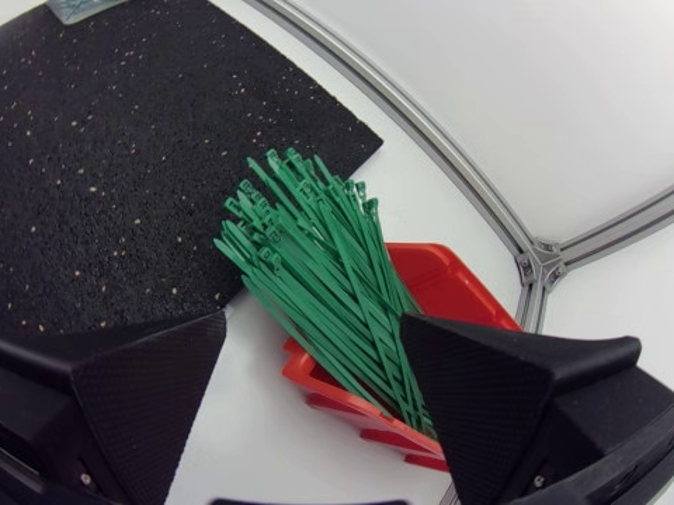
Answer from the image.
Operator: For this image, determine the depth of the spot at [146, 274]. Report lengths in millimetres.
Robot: About 235 millimetres.
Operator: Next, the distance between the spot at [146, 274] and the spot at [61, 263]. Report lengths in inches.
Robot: The distance is about 3.3 inches.
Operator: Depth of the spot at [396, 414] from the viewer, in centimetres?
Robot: Approximately 27.7 centimetres.
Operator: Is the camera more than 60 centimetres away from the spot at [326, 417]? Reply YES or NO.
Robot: NO.
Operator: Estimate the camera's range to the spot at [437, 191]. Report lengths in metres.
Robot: The depth is 0.471 metres.
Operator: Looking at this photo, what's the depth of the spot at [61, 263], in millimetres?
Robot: It's 197 millimetres away.
